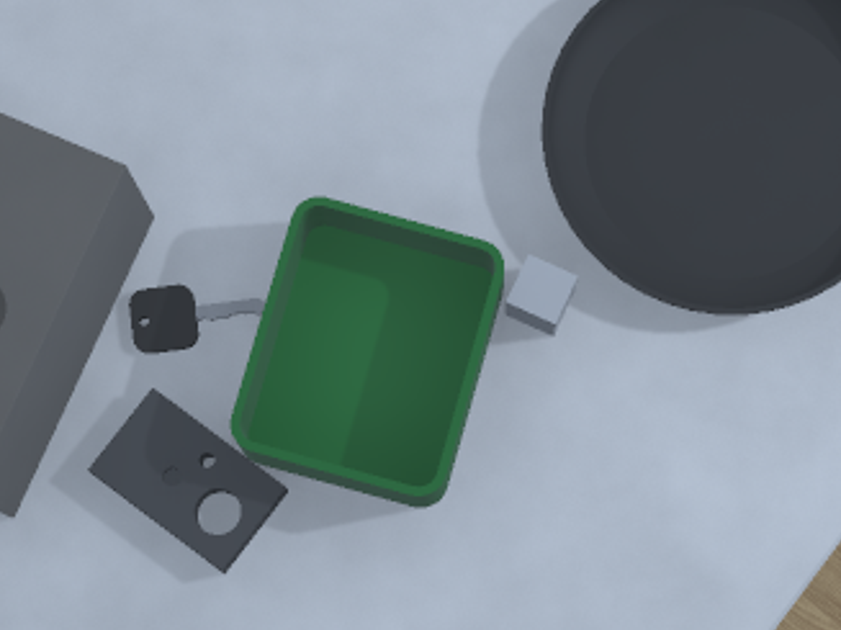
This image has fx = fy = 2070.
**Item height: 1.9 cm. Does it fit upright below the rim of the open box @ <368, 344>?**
Yes.

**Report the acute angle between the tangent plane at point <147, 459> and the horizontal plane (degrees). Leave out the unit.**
0

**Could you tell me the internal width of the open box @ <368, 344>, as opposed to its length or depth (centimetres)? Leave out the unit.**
8.2

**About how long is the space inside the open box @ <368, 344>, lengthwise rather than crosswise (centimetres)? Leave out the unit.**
10.1

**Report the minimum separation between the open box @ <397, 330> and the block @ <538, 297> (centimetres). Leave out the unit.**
0.3

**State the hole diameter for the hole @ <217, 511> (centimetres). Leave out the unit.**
1.9

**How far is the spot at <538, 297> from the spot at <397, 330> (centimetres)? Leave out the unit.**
6.2

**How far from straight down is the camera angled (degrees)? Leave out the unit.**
14

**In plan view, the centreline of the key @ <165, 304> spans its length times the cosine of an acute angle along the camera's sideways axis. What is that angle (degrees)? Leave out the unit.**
7

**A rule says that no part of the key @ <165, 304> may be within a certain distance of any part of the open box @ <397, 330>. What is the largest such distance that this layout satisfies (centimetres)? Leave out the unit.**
0.4

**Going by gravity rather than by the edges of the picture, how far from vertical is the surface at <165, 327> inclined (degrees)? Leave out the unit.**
90

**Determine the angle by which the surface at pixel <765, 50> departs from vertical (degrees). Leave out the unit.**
90

